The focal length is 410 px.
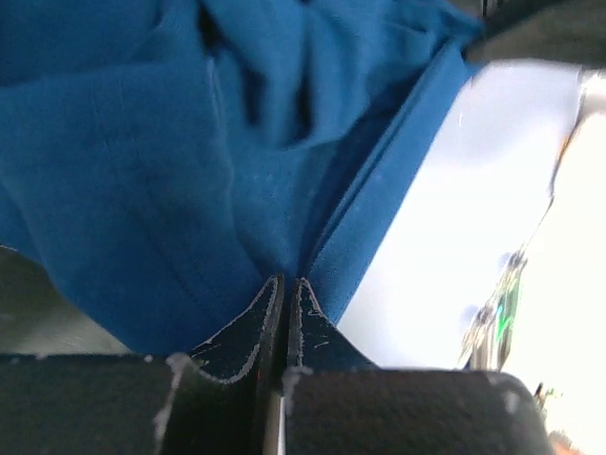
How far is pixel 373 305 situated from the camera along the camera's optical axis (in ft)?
1.088

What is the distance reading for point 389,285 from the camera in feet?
1.120

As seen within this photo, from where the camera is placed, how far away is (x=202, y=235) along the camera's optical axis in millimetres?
141

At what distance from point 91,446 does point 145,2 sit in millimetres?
135

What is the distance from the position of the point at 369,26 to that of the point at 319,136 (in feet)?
0.181

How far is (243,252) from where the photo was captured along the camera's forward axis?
0.149 metres

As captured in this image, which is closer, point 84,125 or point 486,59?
point 84,125

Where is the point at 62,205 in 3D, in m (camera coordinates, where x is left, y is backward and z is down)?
(0.069, -0.118, -0.006)

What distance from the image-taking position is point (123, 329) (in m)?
0.131

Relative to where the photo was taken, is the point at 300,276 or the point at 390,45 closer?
the point at 300,276

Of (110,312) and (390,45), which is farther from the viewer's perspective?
(390,45)

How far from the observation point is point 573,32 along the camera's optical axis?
0.563ft

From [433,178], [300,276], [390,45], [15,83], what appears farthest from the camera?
[433,178]

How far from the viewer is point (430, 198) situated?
0.347m

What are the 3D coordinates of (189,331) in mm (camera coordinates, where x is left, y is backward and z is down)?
(39, -141, 36)

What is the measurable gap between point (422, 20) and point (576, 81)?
543 mm

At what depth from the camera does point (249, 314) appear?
0.104m

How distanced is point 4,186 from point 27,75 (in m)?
0.031

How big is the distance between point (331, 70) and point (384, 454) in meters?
0.162

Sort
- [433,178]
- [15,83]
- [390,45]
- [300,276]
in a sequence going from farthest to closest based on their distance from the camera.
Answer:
[433,178] → [390,45] → [300,276] → [15,83]

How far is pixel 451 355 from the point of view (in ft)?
1.829

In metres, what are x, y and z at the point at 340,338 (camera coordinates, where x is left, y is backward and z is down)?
(-0.008, -0.089, 0.024)

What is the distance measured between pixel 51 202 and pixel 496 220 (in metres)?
0.505
